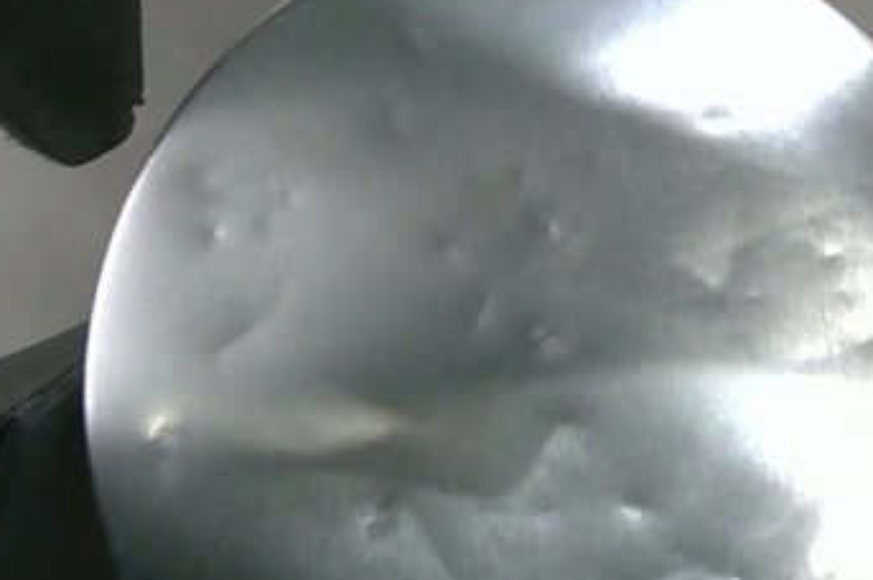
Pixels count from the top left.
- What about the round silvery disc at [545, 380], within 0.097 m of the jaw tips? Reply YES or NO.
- YES
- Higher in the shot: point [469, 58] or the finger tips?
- point [469, 58]
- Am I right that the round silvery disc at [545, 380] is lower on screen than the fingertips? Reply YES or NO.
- YES
